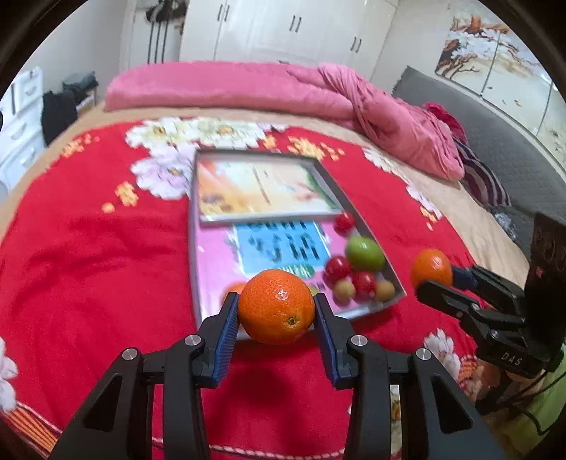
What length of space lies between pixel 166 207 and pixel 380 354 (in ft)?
0.887

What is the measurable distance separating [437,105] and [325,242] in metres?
1.751

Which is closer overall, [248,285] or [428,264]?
[248,285]

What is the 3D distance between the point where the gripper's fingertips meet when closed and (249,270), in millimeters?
103

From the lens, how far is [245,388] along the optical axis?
154mm

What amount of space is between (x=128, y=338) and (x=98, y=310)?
0.156 feet

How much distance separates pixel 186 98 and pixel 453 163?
102.5 centimetres

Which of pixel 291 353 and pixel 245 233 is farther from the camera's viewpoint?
pixel 245 233

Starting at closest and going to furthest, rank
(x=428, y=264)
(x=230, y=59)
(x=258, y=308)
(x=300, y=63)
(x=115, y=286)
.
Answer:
(x=258, y=308) → (x=428, y=264) → (x=115, y=286) → (x=230, y=59) → (x=300, y=63)

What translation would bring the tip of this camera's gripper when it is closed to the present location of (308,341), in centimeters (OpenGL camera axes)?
(2.9, -6.2, -6.5)

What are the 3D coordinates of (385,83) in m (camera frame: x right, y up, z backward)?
(1.369, 2.044, -2.011)

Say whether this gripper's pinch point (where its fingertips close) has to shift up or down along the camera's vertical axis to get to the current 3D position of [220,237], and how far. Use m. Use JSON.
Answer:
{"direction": "up", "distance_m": 0.041}

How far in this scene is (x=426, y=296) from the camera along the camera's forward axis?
0.123m

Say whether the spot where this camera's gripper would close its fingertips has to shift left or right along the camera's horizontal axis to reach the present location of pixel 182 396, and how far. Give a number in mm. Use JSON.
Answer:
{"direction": "left", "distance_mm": 28}

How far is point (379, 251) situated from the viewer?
246 mm

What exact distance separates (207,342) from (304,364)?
140 mm

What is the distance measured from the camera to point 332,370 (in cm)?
6.7

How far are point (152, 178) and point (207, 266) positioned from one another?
17.3 centimetres

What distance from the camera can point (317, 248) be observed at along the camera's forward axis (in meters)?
0.273

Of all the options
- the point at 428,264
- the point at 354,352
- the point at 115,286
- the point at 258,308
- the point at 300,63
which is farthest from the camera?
the point at 300,63

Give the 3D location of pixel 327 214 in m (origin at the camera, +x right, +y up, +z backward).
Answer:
(0.070, 0.041, -0.310)

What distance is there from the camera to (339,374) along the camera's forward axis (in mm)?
63

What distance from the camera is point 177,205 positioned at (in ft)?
0.850

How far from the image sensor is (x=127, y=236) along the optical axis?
0.698ft

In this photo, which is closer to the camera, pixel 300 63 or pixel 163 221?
pixel 163 221

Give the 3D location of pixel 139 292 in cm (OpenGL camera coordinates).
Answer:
(-14.1, -5.0, -18.3)

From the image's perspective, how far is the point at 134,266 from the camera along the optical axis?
0.202 meters
